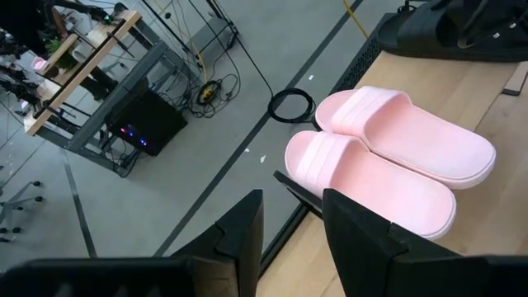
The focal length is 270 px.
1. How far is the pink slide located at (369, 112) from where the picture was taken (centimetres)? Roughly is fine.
~37 cm
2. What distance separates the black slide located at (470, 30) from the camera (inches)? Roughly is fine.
~13 in
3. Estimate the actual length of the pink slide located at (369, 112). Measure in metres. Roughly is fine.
~0.24 m
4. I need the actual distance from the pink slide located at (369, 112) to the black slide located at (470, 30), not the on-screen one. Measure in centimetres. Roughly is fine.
~15 cm
